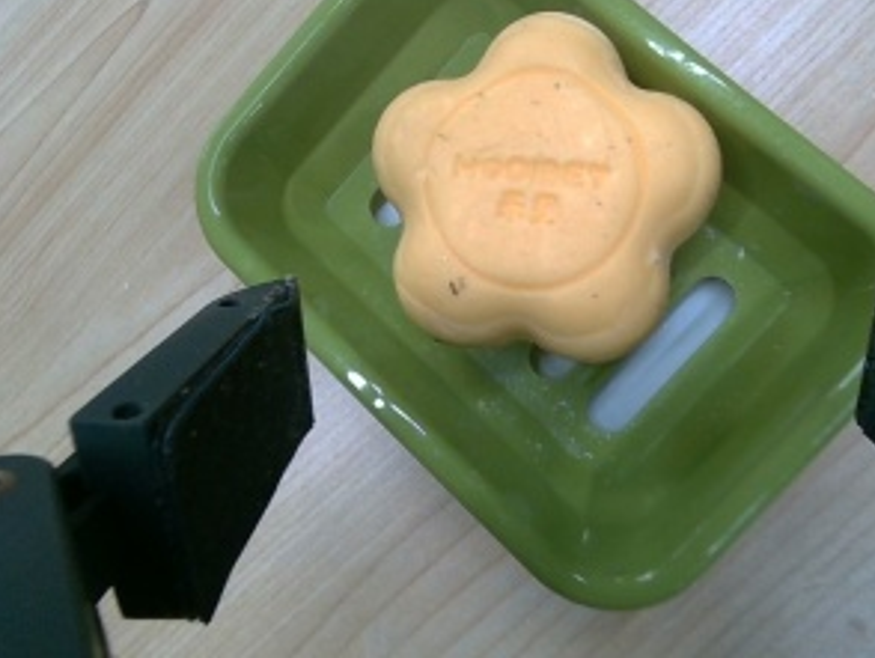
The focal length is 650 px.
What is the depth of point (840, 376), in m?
0.113
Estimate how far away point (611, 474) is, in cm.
13.9
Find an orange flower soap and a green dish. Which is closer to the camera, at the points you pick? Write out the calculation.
Orange flower soap: at (546, 165), depth ~ 10.9 cm
Green dish: at (617, 510), depth ~ 13.0 cm
Compare the depths: 10.9 < 13.0
Closer to the camera: orange flower soap
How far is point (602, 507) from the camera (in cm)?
13.1
